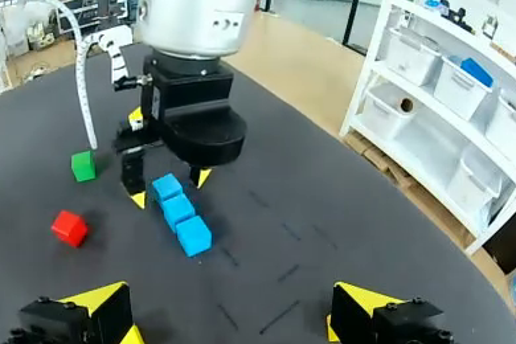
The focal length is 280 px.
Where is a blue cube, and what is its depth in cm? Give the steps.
Location: (193, 232)
Edge pixels: (187, 219), (201, 252)
Size in the image = √((201 - 187)² + (252 - 219)²) = 36 px
True size ≈ 4.0 cm
Depth = focal length × true size / size in the image = 280 × 4.0 / 36 = 31.1 cm
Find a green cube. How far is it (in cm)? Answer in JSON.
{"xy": [84, 159], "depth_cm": 35.8}
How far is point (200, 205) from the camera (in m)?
0.36
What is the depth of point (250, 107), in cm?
52.6
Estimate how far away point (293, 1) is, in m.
3.19
